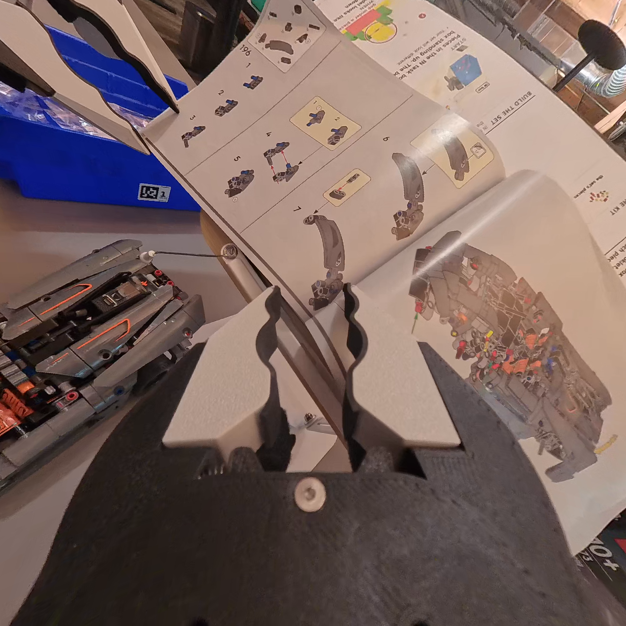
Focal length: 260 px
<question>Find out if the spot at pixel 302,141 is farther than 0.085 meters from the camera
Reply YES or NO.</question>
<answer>YES</answer>
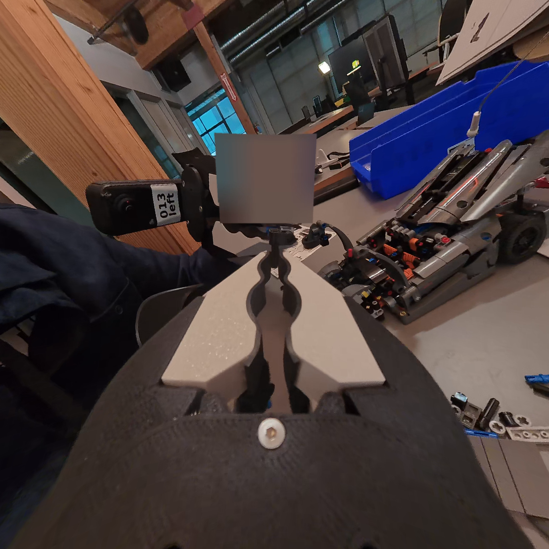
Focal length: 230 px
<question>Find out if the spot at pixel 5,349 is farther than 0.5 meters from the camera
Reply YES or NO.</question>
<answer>NO</answer>
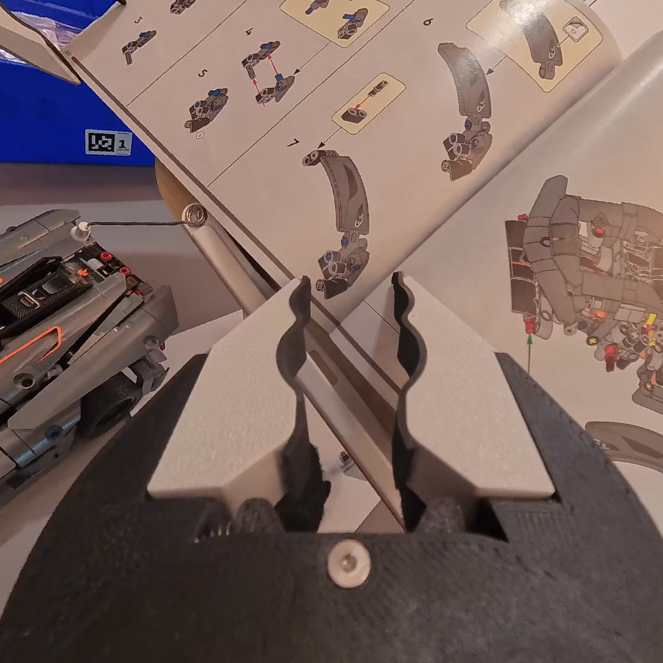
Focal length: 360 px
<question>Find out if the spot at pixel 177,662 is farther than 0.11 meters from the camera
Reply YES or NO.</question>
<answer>NO</answer>
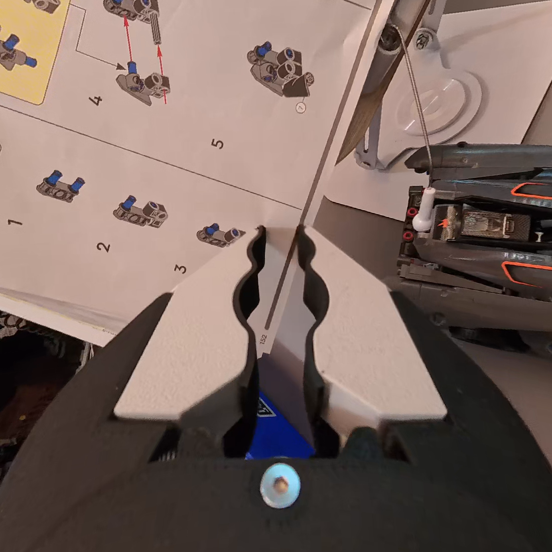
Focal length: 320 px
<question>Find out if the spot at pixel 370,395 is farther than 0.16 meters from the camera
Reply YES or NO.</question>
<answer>NO</answer>
